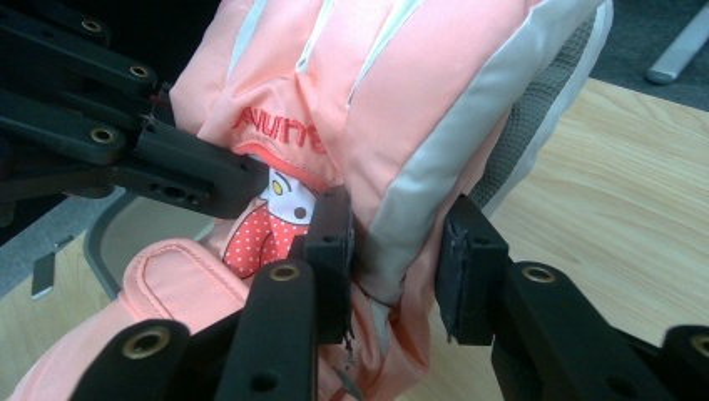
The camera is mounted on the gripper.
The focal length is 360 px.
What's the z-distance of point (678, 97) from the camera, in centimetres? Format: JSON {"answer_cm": 103.2}
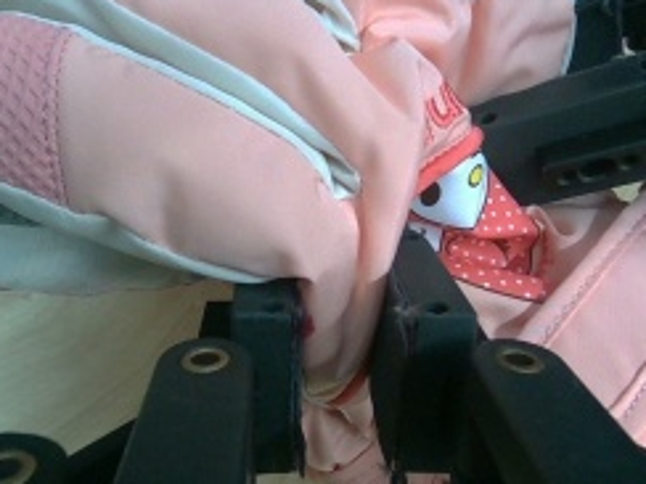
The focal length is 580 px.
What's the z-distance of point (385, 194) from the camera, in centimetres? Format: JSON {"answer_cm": 8.3}
